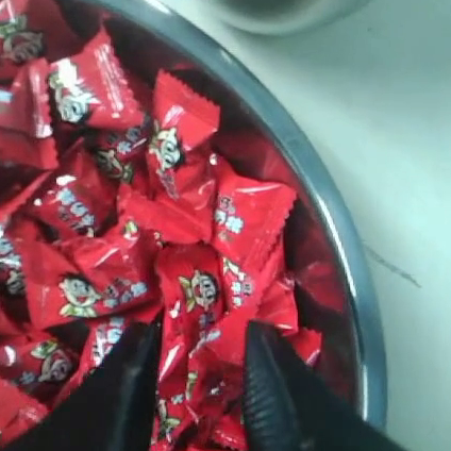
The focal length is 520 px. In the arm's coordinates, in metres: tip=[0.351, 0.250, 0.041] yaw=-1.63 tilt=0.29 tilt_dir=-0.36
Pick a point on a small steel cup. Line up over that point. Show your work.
Small steel cup: at (281, 2)
Going straight down, the gripper lands at: (190, 317)
Gap right in the picture ~ 0.022 m
Gap up in the picture ~ 0.087 m
Picture right, in the arm's axes = (cos(yaw), sin(yaw)) = (cos(-1.63), sin(-1.63)) = (-0.059, -0.998)
Picture up, in the arm's axes = (-sin(yaw), cos(yaw)) = (0.998, -0.059)
Move = gap right * picture right + gap up * picture up = 0.022 * (-0.059, -0.998) + 0.087 * (0.998, -0.059) = (0.086, -0.027) m
Target = tip + move = (0.351, 0.250) + (0.086, -0.027) = (0.437, 0.223) m
Distance to move = sqrt(0.086**2 + (-0.027)**2) = 0.090 m
Lined up to begin with (within 0.02 m)? 0.090 >= 0.02, so no
